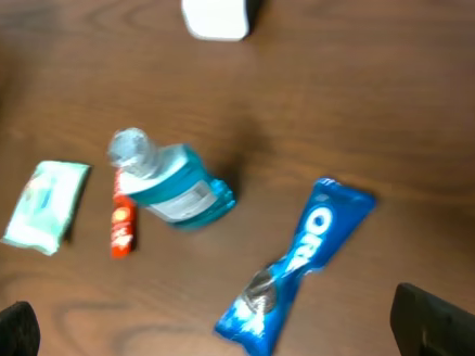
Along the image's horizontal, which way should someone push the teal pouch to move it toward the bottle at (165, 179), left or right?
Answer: right
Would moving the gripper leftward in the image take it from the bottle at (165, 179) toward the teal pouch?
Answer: yes
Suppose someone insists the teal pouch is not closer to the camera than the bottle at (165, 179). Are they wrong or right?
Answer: right
